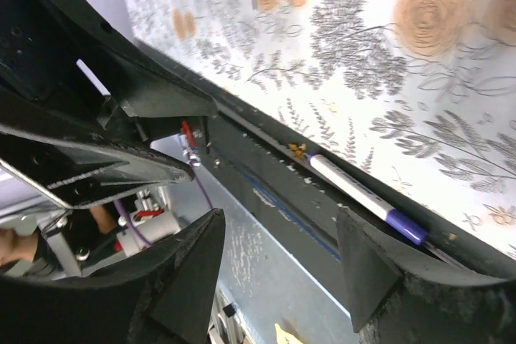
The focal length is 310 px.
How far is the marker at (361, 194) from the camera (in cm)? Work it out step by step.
Actual size ≈ 12.3 cm
Endpoints: (309, 155), (424, 240)
Size in pixels = √((424 - 309)² + (240 - 155)²) = 143 px
Distance = focal length · actual size / size in pixels = 310 · 12.3 / 143 = 26.7 cm
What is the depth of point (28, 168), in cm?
16.2
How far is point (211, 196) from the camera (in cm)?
55.9
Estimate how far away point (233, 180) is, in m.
0.439
